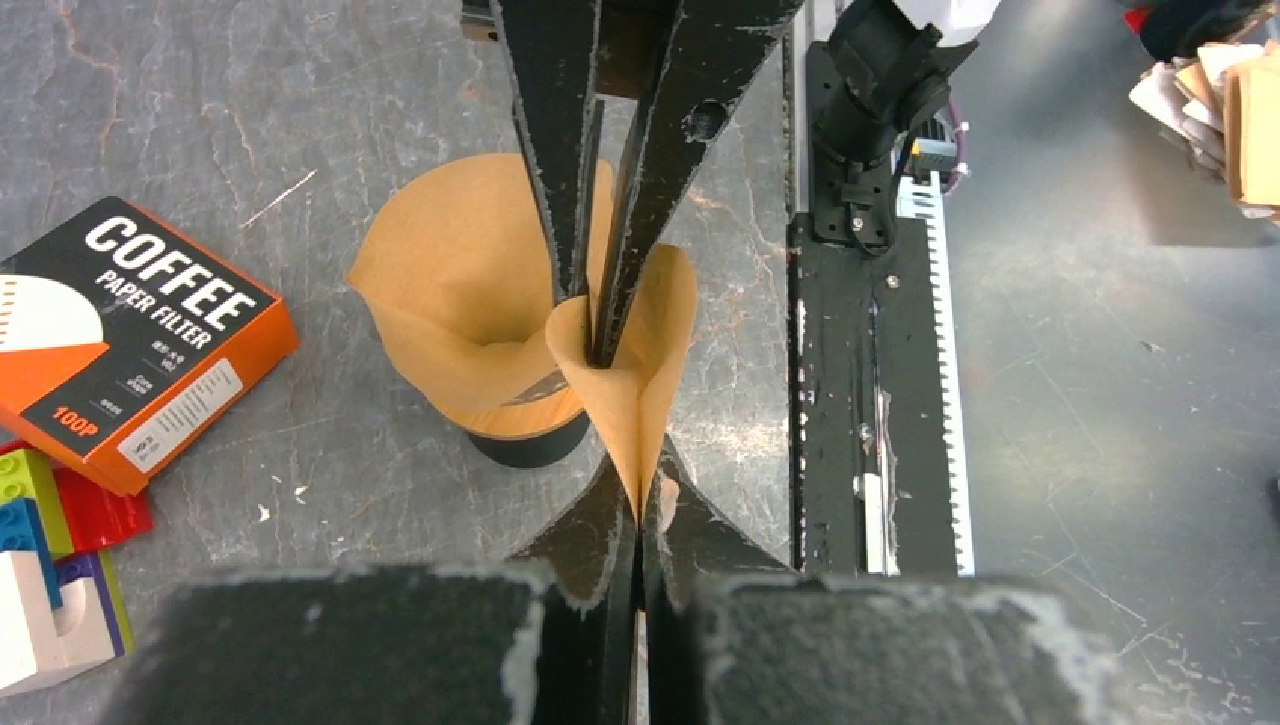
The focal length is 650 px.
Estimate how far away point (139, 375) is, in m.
0.36
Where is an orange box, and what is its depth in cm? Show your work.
Location: (144, 333)
Edge pixels: (52, 456), (189, 241)
Size in the image = sqrt((189 - 52)**2 + (456 - 241)**2) = 255 px
True size ~ 14.5 cm
Distance from the camera = focal length * true size / size in the image = 650 * 14.5 / 255 = 37.0 cm
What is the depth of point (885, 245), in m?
0.52
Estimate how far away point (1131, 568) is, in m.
0.48
